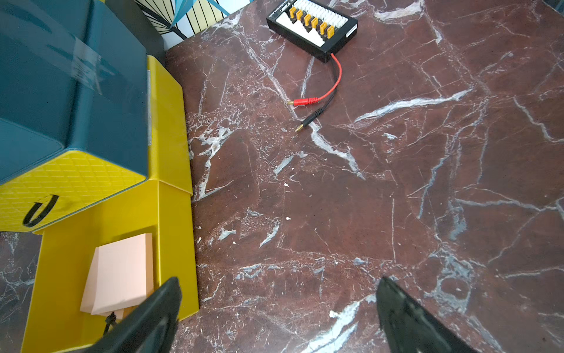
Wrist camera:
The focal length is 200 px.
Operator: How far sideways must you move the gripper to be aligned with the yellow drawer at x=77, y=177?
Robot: left by 18.8 centimetres
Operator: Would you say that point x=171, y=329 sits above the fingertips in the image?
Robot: no
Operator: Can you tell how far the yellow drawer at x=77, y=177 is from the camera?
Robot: around 18.5 centimetres
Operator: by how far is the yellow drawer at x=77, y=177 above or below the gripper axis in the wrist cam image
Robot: up by 0.3 centimetres
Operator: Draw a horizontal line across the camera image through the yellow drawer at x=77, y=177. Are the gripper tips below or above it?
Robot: below
